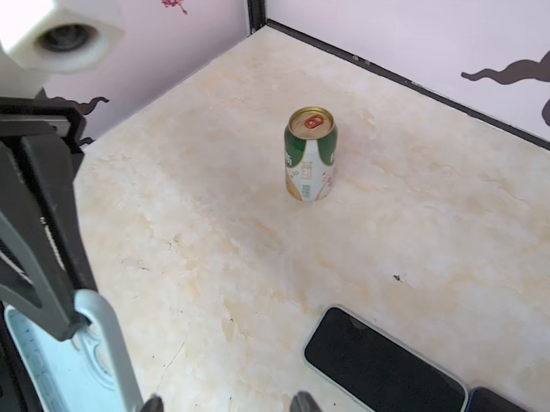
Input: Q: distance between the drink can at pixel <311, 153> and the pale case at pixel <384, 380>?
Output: 24.6 cm
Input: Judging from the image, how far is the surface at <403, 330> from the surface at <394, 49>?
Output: 48.0 cm
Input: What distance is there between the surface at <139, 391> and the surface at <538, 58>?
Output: 62.6 cm
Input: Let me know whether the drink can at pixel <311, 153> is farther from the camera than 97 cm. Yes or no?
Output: no
